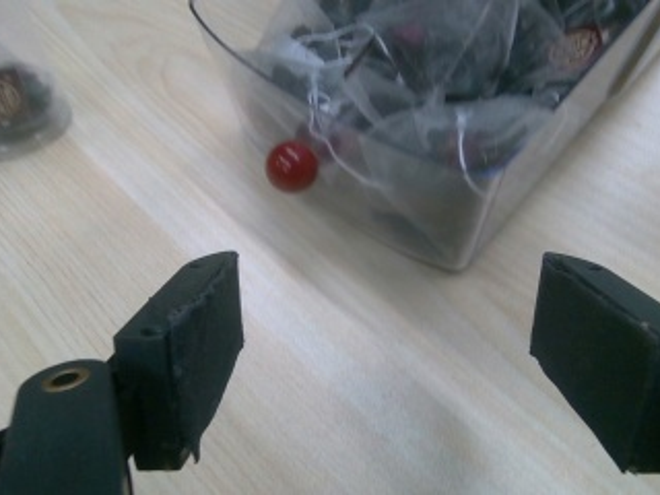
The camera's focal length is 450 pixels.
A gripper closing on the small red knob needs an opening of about 1.7 cm.
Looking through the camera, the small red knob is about 14.3 cm away.
